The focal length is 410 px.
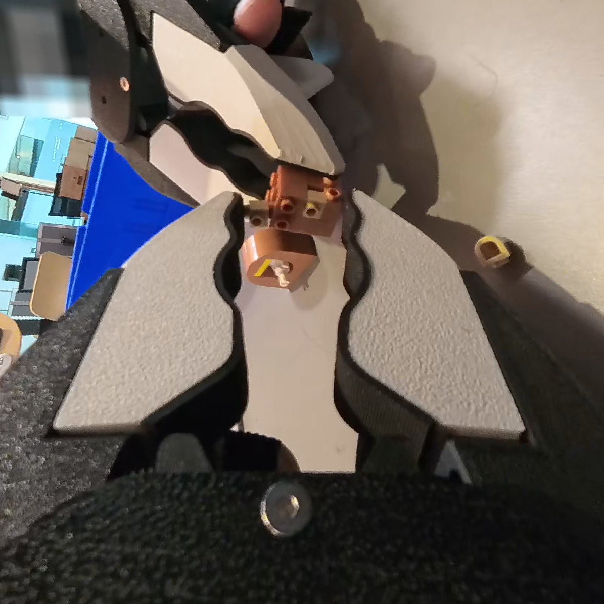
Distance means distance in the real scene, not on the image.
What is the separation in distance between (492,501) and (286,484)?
2.5 cm

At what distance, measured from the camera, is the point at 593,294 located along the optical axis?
0.104 meters

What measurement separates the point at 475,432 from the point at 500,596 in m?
0.021

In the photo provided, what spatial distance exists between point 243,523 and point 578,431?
5.1cm

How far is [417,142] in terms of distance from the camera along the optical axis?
15.6cm

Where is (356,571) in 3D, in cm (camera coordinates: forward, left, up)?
(5.0, -0.6, -2.8)

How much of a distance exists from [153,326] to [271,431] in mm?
171

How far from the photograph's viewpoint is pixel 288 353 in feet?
0.753

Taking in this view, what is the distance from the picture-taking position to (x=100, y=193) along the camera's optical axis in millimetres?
264

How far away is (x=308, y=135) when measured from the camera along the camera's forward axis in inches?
5.08

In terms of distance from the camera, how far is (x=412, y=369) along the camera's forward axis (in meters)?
0.074

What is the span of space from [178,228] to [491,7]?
0.132m

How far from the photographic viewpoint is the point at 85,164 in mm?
2484

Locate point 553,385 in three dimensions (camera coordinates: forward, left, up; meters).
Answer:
(0.073, -0.042, -0.013)

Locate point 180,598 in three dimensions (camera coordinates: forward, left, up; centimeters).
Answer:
(4.8, 1.3, -3.0)

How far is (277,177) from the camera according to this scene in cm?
13.5

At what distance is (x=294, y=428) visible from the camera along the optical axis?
21.7 centimetres
